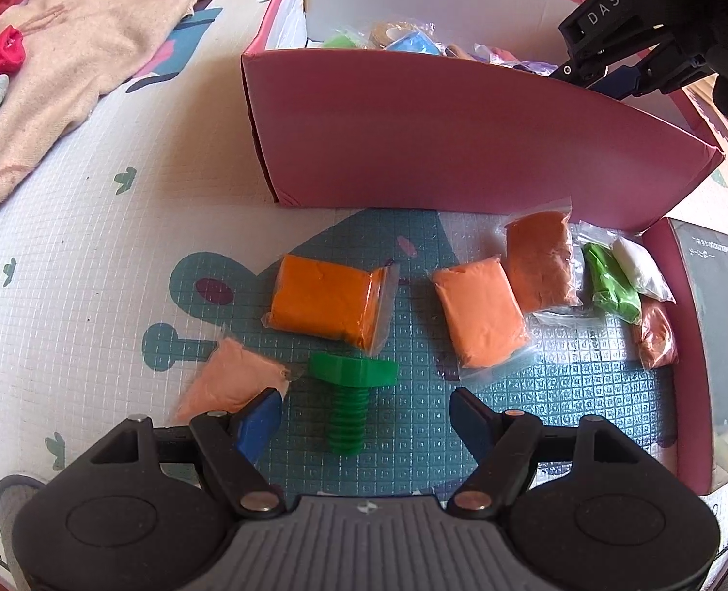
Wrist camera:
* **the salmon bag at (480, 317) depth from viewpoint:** 181 mm.
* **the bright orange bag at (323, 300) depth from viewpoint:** 178 mm.
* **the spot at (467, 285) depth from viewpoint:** 185 mm.
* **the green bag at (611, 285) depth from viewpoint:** 179 mm.
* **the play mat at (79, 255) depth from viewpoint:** 198 mm.
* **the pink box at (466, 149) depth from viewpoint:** 164 mm.
